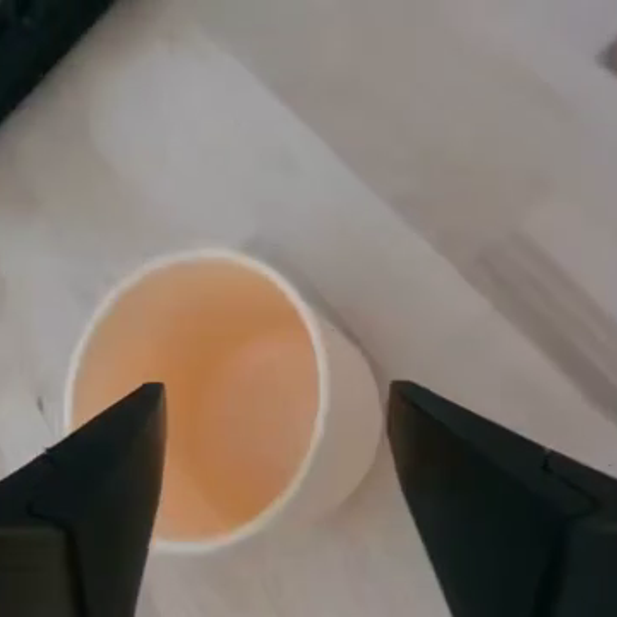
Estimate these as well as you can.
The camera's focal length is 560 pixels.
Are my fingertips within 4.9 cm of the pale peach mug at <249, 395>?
No.

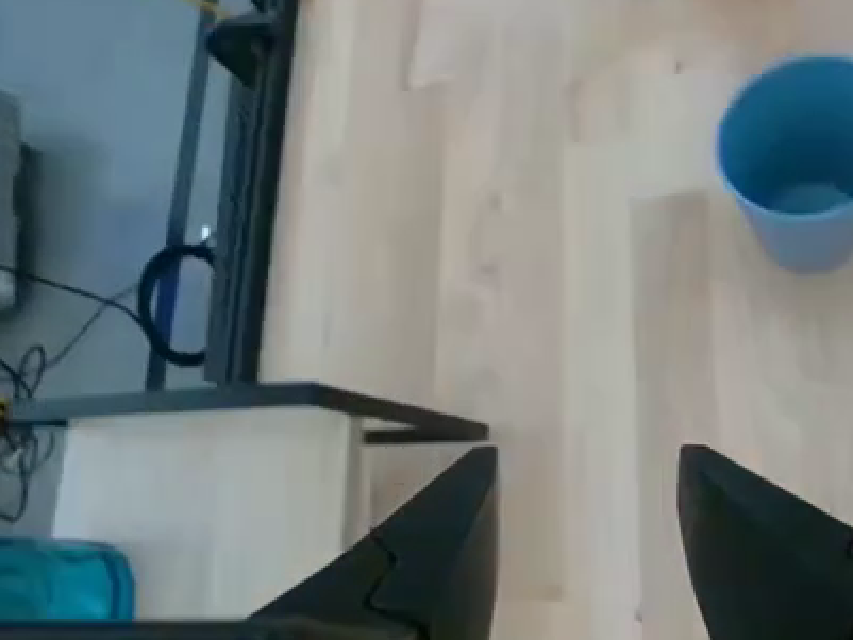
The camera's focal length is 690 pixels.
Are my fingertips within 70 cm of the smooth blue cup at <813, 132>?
Yes.

